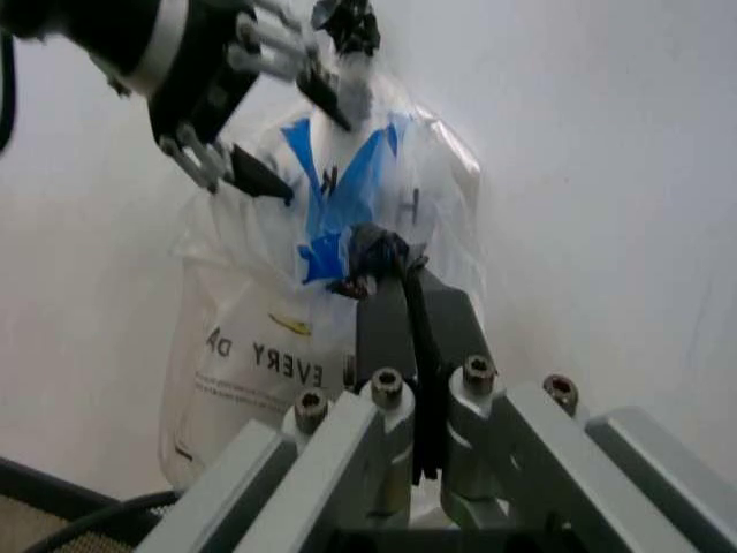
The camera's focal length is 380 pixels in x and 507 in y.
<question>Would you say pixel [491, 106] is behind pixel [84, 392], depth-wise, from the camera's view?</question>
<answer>nope</answer>
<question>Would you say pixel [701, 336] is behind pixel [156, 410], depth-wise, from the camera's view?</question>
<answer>nope</answer>
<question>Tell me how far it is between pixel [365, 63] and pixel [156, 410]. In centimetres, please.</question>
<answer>47.8 cm</answer>
